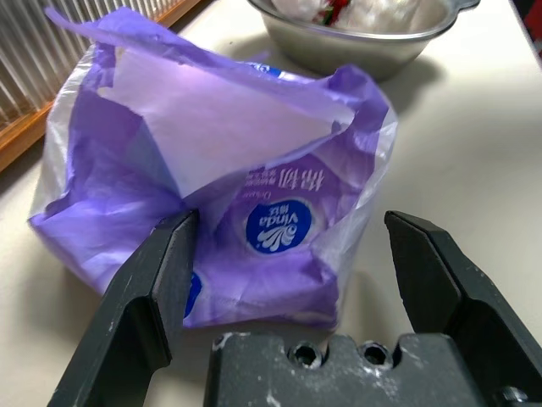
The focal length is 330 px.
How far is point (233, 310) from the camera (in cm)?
9.7
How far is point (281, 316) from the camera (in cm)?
10.0
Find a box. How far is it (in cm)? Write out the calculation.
Position in the image: (228, 195)
Edges: (46, 140), (367, 221)
Size in the image = √((367 − 46)² + (221 − 140)²) = 331 px
Physical size ≈ 11.1 cm
Distance = focal length × physical size ÷ size in the image = 330 × 11.1 ÷ 331 = 11.1 cm
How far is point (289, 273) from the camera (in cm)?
9.9
